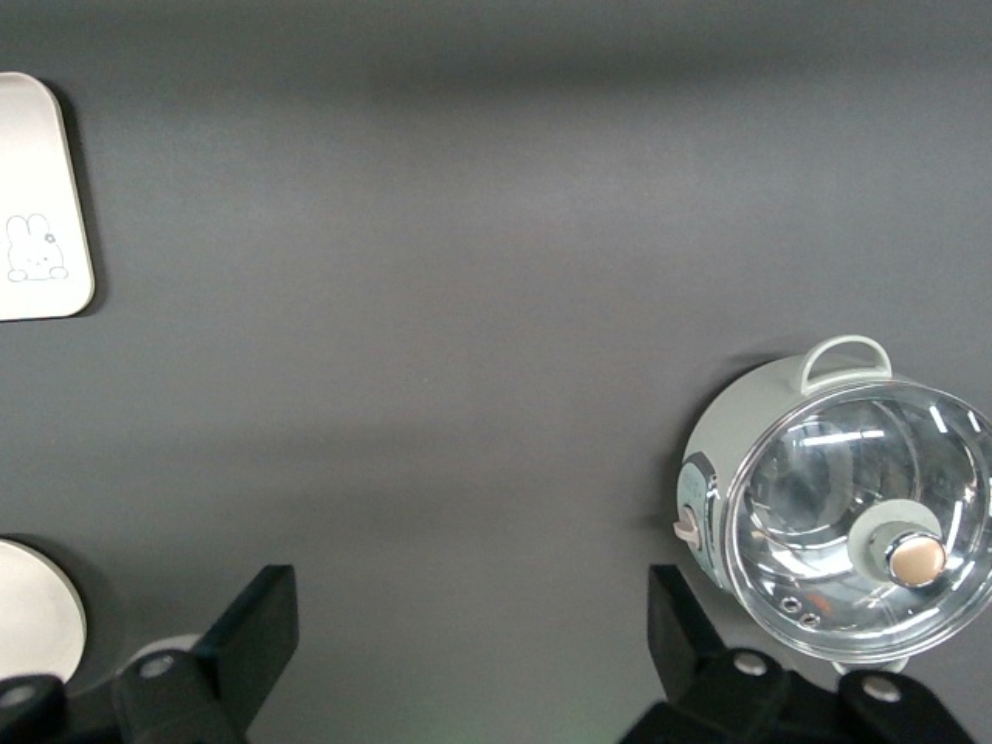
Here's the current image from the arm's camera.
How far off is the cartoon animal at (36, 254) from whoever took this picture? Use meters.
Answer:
0.577
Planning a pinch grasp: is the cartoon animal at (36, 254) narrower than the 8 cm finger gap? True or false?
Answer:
true
